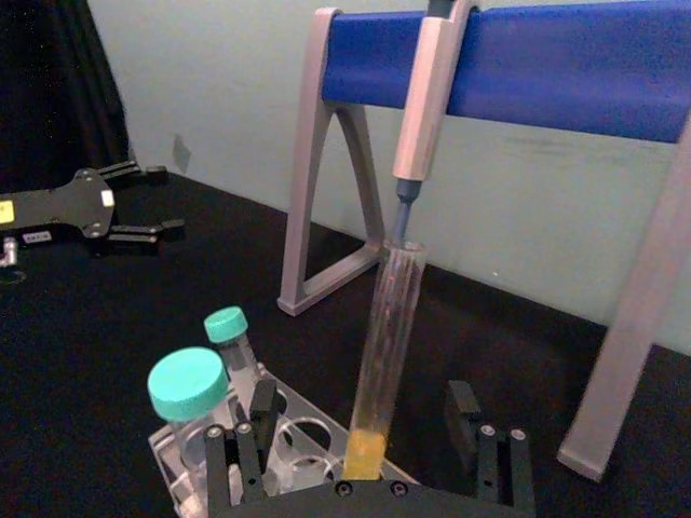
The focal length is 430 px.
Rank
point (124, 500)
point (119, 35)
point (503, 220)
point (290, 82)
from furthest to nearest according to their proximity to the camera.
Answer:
point (119, 35), point (290, 82), point (503, 220), point (124, 500)

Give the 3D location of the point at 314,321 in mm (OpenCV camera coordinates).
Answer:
(-28, 62, 429)

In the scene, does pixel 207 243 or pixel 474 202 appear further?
pixel 207 243

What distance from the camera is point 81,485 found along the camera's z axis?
0.924ft

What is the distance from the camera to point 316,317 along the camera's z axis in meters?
0.43

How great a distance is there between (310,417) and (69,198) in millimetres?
279

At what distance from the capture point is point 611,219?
14.60 inches

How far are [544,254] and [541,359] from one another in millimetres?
111

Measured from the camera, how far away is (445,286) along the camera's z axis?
1.555ft

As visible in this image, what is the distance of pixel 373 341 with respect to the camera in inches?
7.16

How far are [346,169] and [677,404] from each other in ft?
1.36

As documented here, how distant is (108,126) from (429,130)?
837mm

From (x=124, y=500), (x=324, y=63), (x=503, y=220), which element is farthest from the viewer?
(x=503, y=220)

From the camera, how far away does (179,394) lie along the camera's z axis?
0.603 feet

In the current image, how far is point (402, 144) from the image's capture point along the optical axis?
0.29m

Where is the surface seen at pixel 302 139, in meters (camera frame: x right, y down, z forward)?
(-0.036, -0.107, 0.381)

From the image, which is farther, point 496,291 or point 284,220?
point 284,220

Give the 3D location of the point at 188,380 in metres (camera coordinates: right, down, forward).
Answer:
(-0.069, 0.054, 0.190)

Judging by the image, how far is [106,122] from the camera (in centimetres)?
87.9

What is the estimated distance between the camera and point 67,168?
914mm

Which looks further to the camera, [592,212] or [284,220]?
[284,220]

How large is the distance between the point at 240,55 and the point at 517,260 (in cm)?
46.4

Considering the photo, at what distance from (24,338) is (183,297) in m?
0.15
